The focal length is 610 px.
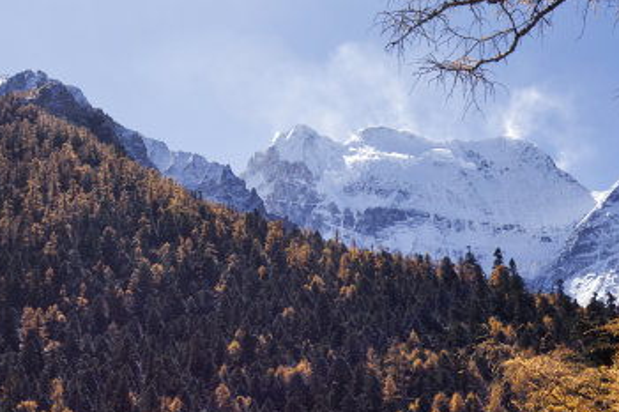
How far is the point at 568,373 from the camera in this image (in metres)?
6.10

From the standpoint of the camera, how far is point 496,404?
73757 mm

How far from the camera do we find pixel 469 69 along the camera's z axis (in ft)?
15.0

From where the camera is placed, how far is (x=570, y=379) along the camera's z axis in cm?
542

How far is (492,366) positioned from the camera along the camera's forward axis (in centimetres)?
837

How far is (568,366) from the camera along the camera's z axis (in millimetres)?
6880
